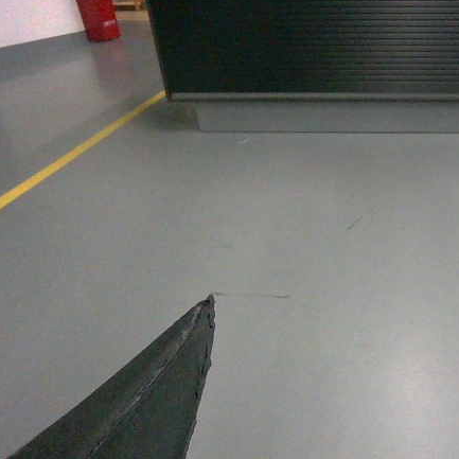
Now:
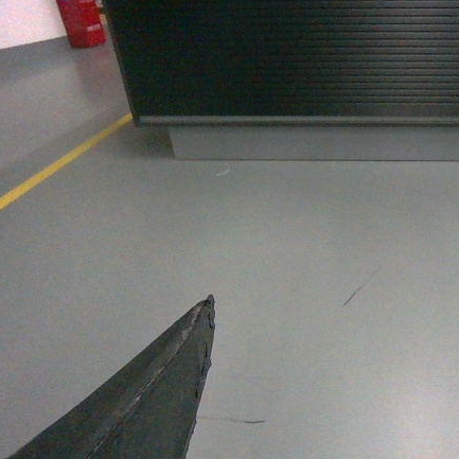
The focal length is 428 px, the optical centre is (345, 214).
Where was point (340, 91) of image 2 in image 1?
[342, 71]
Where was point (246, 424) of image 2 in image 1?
[275, 302]
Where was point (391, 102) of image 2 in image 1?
[385, 80]
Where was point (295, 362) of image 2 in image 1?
[309, 267]
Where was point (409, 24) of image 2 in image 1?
[400, 14]
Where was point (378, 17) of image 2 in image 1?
[374, 8]
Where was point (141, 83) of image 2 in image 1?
[172, 64]
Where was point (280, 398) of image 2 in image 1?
[299, 288]
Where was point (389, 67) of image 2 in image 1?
[383, 50]
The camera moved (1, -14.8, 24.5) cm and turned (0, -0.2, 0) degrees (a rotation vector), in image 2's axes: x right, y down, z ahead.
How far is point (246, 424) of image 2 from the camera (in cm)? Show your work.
Match in image 1: (275, 302)
Lens distortion: small
With the camera's turn undone = (275, 302) rotated by (0, 0.2, 0) degrees = (277, 302)
Parallax in y = 302 - 424 = -122 px
Pixels from centre = 302 - 214 = 88 px
Depth = (focal length * move down - pixels from centre * move ahead) / parallax = (428 * (-14.8) - 88 * 24.5) / (-122) = (-6334.4 - 2156) / (-122) = -8490.4 / (-122) = 69.6 cm
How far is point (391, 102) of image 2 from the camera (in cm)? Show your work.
Match in image 1: (385, 80)
Lens distortion: small
With the camera's turn undone = (385, 80) rotated by (0, 0.2, 0) degrees = (387, 80)
Parallax in y = 80 - 102 = -22 px
Pixels from centre = 80 - 214 = -134 px
Depth = (focal length * move down - pixels from centre * move ahead) / parallax = (428 * (-14.8) - (-134) * 24.5) / (-22) = (-6334.4 - (-3283)) / (-22) = -3051.4 / (-22) = 138.7 cm
